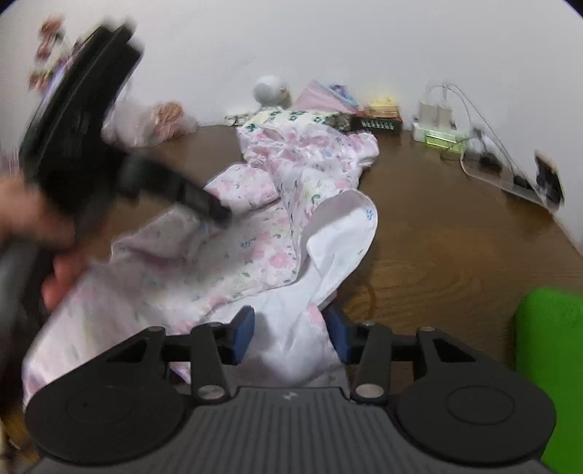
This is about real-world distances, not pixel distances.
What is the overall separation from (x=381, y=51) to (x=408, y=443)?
70.4cm

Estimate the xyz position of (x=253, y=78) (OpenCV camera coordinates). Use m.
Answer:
(-0.109, -0.456, 0.625)

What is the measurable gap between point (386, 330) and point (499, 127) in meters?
0.712

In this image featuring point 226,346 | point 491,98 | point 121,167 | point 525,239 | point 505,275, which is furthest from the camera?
point 491,98

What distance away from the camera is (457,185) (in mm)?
336

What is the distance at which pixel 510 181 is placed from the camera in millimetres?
353

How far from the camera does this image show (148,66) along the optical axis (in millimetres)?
657

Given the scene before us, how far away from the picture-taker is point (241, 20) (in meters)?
0.523

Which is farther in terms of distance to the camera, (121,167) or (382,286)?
(382,286)

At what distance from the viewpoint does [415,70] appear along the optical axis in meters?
0.499

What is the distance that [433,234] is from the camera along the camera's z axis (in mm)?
244

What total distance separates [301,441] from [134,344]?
0.207 ft

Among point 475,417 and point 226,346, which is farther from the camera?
point 226,346

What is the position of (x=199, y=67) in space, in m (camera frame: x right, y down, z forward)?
(-0.273, -0.529, 0.634)

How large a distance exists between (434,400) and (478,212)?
0.308 m

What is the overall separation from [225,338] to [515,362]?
0.180m

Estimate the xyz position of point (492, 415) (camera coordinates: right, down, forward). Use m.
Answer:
(0.043, 0.036, 0.039)

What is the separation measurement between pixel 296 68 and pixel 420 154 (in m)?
0.390

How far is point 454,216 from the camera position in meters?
0.271

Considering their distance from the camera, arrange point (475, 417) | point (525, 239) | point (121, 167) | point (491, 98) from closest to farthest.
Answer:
point (475, 417)
point (121, 167)
point (525, 239)
point (491, 98)

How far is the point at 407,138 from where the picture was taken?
0.518 metres

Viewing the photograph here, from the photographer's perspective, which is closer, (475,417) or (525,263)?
(475,417)

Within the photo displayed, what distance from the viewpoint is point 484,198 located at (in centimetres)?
30.4
